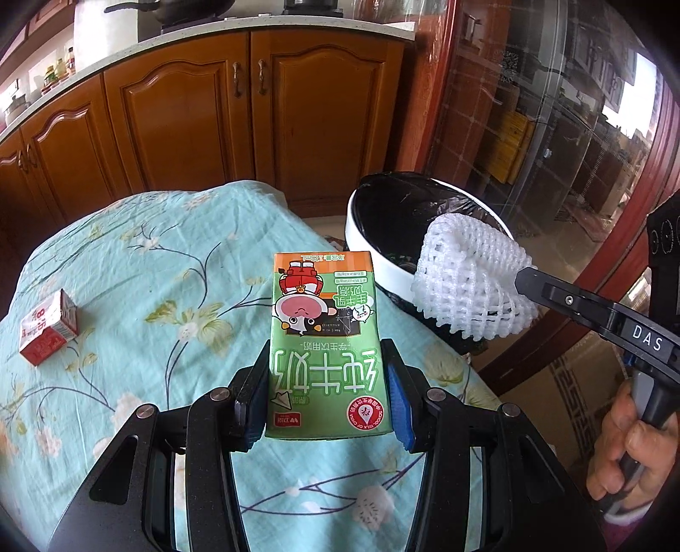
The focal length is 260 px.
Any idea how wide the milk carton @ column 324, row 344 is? I'd say 4.2 cm.
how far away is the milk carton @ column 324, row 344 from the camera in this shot That's 9.6 cm.
